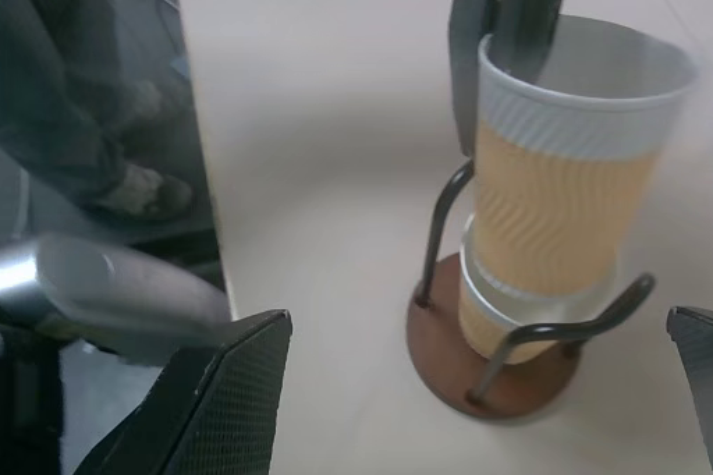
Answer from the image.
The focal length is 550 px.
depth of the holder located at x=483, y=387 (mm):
293
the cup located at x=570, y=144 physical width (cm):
5.6
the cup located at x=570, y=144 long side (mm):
100
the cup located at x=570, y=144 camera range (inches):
6.2
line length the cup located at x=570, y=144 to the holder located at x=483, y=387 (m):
0.167
